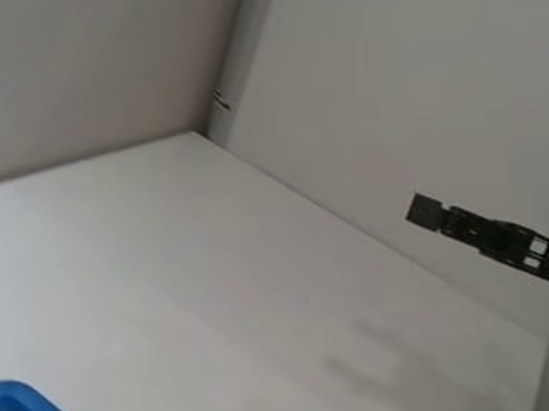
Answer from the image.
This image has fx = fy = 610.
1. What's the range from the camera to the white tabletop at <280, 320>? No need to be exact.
20 inches
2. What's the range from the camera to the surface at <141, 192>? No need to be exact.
25 inches
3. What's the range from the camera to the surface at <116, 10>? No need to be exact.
23 inches
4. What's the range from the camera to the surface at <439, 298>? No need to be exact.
25 inches
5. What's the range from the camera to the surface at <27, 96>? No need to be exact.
21 inches
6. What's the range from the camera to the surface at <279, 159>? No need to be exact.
30 inches
